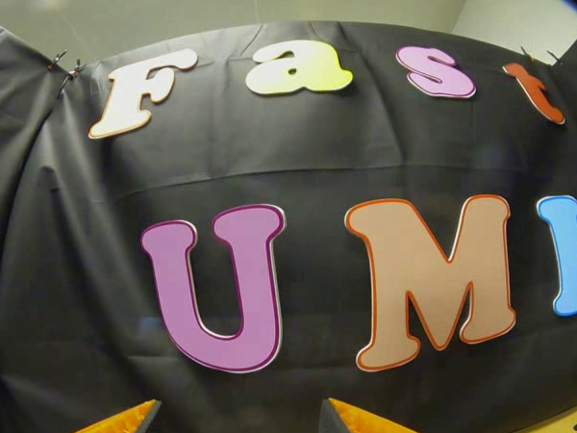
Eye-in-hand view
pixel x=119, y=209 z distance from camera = 23.4 inches
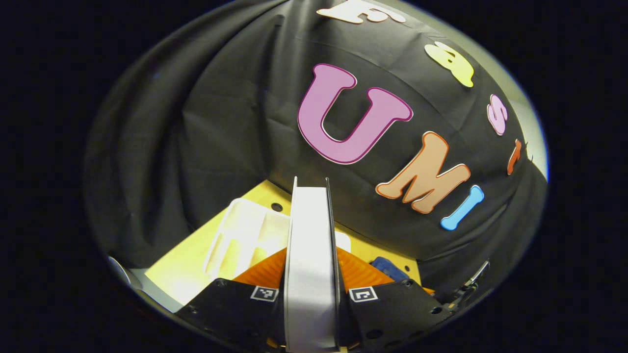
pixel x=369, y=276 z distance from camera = 3.0 inches
